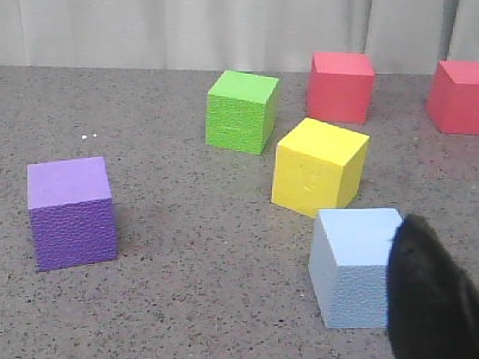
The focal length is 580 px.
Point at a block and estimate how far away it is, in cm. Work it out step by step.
Position in the image: (71, 209)
Edges: (63, 160), (79, 264)
Size in the image = √((79 − 63)² + (264 − 160)²) = 105 px
Actual size ≈ 8.2 cm
Distance from the camera = focal length × actual size / size in the image = 580 × 8.2 / 105 = 45.3 cm
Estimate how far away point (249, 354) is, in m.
0.383
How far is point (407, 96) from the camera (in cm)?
71.1
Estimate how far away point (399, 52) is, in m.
0.754
